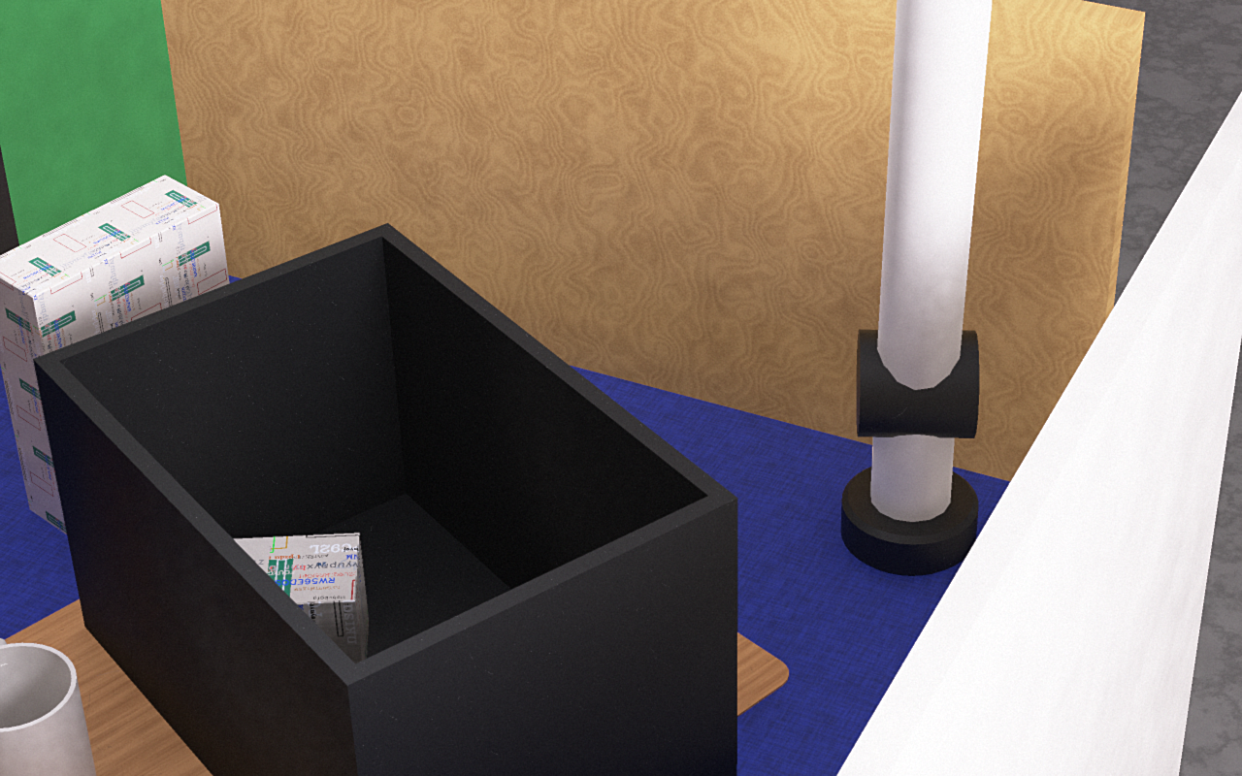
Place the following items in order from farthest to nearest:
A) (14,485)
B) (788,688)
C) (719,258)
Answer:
(719,258) > (14,485) > (788,688)

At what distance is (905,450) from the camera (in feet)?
5.54

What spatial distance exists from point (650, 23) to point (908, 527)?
42.9cm

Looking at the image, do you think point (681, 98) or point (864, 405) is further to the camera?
point (681, 98)

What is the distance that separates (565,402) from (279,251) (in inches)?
26.71

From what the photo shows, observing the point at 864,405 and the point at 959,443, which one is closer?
the point at 864,405

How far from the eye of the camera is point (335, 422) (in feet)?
5.70

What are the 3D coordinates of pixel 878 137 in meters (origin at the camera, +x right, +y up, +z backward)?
(0.186, 0.181, -1.830)

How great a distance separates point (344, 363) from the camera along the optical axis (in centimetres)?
171.9

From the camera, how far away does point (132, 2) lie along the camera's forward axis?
2953mm

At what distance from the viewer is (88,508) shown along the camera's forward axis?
1.60 m

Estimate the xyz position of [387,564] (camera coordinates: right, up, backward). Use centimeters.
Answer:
(-16.1, -12.2, -174.7)

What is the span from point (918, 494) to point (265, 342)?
0.45 metres

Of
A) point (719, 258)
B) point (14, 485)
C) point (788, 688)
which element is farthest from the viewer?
point (719, 258)

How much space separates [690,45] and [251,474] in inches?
17.99

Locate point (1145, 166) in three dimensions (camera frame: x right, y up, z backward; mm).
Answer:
(727, 307, -3507)

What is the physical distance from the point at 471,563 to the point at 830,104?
0.42 m

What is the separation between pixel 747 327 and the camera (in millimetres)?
1981

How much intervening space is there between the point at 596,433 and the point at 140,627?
0.32 metres

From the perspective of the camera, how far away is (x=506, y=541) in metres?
1.70

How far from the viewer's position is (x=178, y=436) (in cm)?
166.1

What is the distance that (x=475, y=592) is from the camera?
67.73 inches
